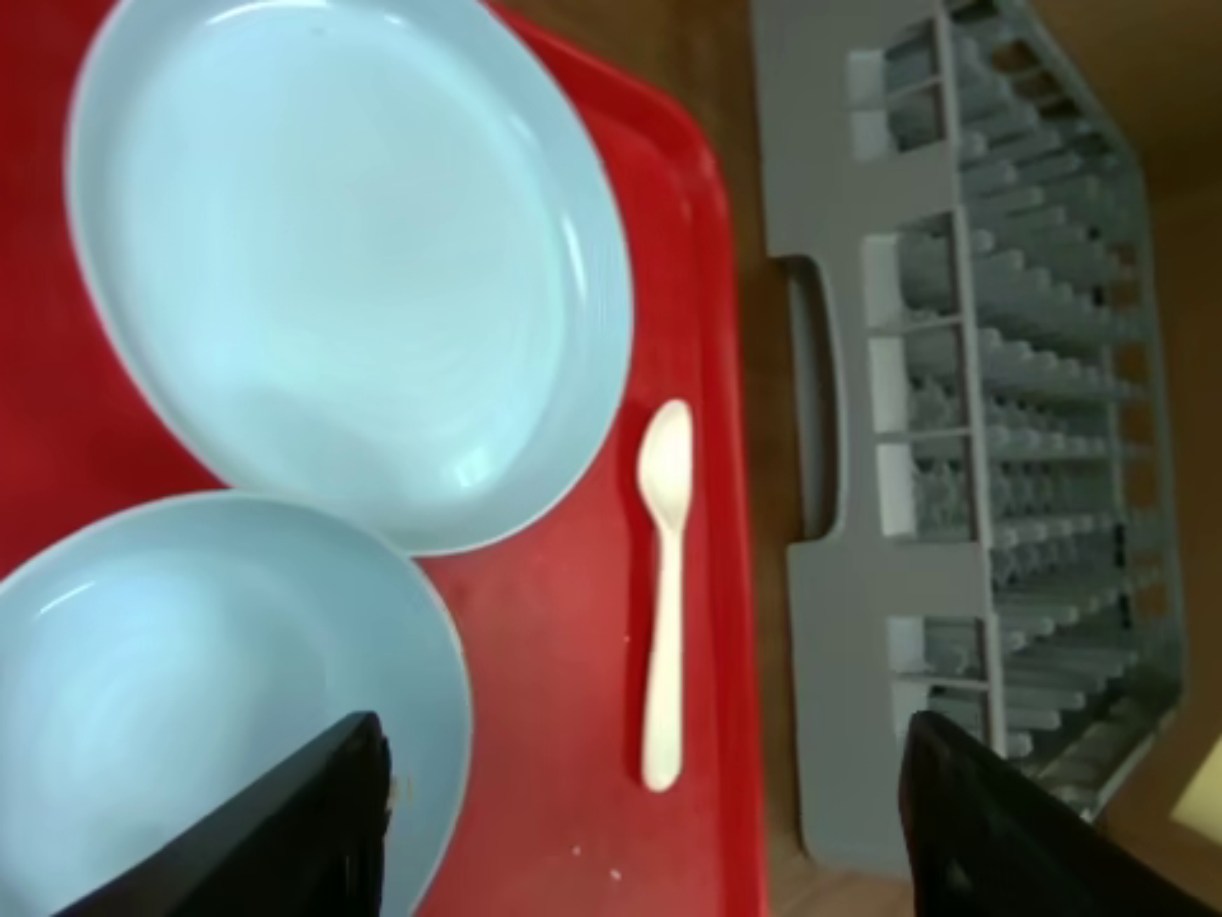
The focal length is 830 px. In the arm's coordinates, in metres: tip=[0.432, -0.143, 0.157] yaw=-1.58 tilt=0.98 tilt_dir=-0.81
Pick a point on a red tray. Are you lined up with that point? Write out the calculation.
Red tray: pixel (3, 441)
Where the gripper would land if lowered straight down: (167, 662)
Gap right in the picture ≈ -0.037 m
Gap up in the picture ≈ 0.051 m
Picture right, in the arm's axes = (cos(yaw), sin(yaw)) = (cos(-1.58), sin(-1.58)) = (-0.009, -1.000)
Picture up, in the arm's axes = (-sin(yaw), cos(yaw)) = (1.000, -0.009)
Move = gap right × picture right + gap up × picture up = -0.037 × (-0.009, -1.000) + 0.051 × (1.000, -0.009) = (0.051, 0.037) m
Target = tip + move = (0.432, -0.143) + (0.051, 0.037) = (0.483, -0.106) m
Length of the move = √(0.051² + 0.037²) = 0.063 m
Lined up (within 0.02 m)? 0.063 ≥ 0.02, so no
